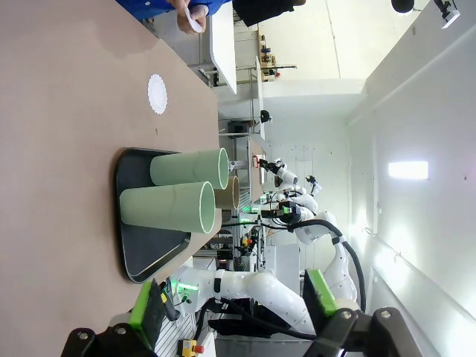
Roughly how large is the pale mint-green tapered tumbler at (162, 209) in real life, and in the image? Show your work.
Real size ≈ 17.0 cm
Opposite edges: (120, 213), (214, 206)
Apparent size = √((214 − 120)² + (213 − 206)²) = 94 px
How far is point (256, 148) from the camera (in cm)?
275.2
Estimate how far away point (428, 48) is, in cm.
211.6
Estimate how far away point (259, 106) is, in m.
3.874
